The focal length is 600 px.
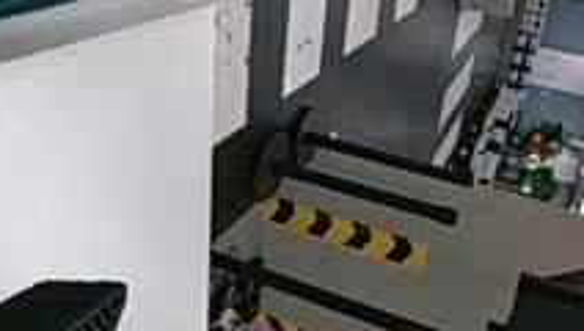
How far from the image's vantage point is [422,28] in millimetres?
4940

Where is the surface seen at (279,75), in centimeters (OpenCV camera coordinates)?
(-5.1, -40.1, 265.3)

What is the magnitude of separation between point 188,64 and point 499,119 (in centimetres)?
1142.0

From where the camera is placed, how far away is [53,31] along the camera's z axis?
433 millimetres

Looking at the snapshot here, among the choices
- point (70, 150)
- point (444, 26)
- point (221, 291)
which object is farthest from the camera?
point (444, 26)

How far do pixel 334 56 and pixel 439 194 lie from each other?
0.93 metres

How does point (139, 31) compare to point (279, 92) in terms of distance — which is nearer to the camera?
point (139, 31)

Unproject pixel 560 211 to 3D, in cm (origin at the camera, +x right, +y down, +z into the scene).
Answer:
(138.4, 23.7, 298.8)

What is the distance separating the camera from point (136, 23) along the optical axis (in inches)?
18.60

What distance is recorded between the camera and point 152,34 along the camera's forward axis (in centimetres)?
56.8

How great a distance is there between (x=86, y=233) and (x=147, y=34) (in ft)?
0.62

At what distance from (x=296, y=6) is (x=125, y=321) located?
6.988ft

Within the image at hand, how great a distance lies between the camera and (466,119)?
9.34 m

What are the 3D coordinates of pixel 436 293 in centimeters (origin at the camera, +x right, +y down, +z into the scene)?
(63.6, 55.7, 262.3)

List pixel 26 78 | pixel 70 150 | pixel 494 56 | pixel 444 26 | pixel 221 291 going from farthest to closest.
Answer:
pixel 494 56
pixel 444 26
pixel 221 291
pixel 70 150
pixel 26 78

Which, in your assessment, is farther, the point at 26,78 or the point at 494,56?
the point at 494,56

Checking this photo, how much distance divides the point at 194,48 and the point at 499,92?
40.692 ft

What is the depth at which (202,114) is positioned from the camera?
26.84 inches

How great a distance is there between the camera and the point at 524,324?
1709 mm

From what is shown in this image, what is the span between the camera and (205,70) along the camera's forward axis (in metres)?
0.66

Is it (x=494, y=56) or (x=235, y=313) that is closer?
(x=235, y=313)

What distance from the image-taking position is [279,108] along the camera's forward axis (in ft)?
9.05

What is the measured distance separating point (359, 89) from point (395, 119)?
1197 mm
